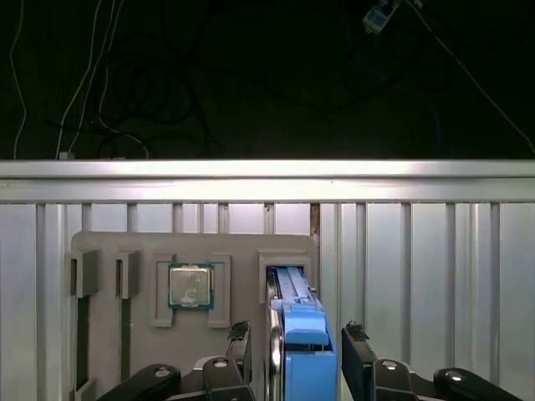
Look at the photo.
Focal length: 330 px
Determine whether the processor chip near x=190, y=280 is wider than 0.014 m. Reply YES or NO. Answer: YES.
